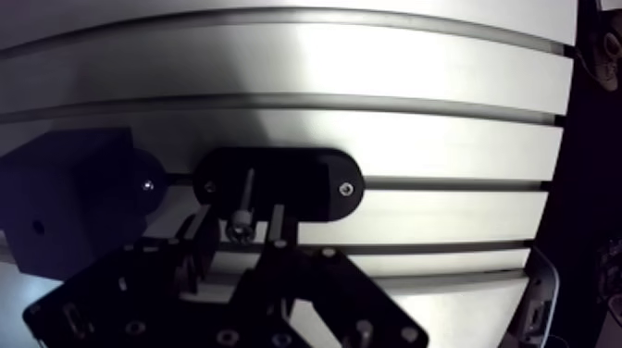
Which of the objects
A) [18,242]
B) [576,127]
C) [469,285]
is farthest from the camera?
[576,127]

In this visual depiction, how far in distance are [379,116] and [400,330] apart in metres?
0.139

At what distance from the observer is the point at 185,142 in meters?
0.209

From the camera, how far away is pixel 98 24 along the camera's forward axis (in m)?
0.177

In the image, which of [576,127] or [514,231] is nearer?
[514,231]

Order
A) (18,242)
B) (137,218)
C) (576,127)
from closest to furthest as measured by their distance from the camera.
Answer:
(18,242)
(137,218)
(576,127)

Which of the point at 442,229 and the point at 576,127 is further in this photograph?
the point at 576,127

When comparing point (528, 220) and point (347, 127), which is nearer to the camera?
point (347, 127)

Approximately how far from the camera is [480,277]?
247 mm

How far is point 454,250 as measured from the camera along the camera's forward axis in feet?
0.797

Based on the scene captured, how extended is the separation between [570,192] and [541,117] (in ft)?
4.729

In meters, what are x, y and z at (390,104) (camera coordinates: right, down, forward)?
(0.050, -0.048, 0.206)

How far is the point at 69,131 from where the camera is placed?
199 millimetres

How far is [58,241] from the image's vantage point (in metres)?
0.159

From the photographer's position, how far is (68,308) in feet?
0.300

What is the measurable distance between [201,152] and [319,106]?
7.7 cm

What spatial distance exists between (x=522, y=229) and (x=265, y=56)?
22.0 centimetres

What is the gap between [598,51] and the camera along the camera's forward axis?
95.9 cm

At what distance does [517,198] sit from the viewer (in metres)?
0.223

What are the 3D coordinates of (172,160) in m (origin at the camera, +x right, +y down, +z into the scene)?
(-0.085, -0.015, 0.214)

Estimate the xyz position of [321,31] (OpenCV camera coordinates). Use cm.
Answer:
(0.8, -8.3, 18.3)

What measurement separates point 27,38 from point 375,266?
30.1cm

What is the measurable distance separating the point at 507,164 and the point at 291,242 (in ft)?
0.530
